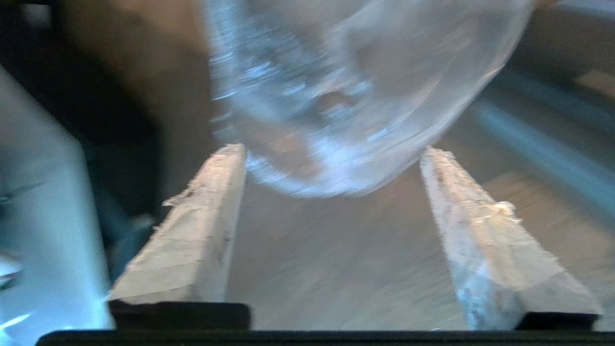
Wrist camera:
### Tell which is farther away: the surface at 393,187 or the surface at 349,290.
1. the surface at 393,187
2. the surface at 349,290
2

### Okay, the surface at 66,259 versus the surface at 182,55: which one's closer to the camera?
1. the surface at 182,55
2. the surface at 66,259
2

### How far from the camera would you say the surface at 269,197 is?
1. 63 centimetres
2. 37 centimetres
1

### Distance of the surface at 21,228 from camera < 100 centimetres?
1. Yes
2. No
1

### How much distance separates the camera from the surface at 31,237?
1. 26 centimetres
2. 40 centimetres
2

### Judging from the image, how far is the surface at 393,187 from the surface at 31,237?
1. 121 centimetres
2. 82 centimetres
3. 38 centimetres
4. 55 centimetres
4

